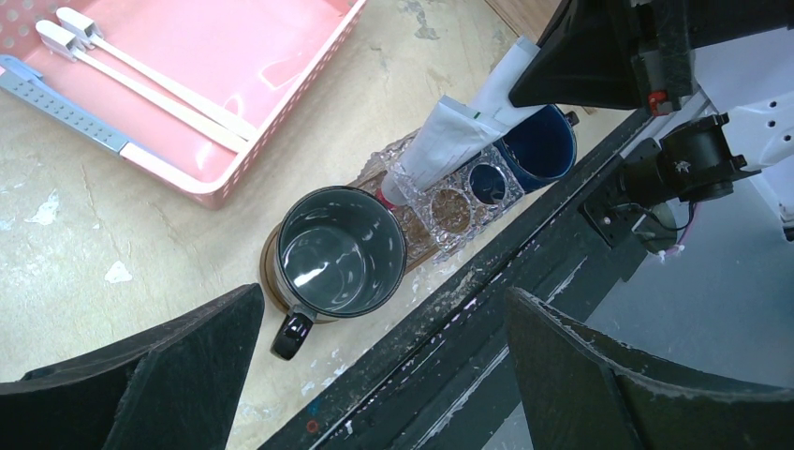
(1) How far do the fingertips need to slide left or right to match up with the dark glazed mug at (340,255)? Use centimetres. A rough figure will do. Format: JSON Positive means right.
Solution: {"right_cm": -5}
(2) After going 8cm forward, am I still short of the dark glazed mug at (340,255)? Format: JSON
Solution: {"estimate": true}
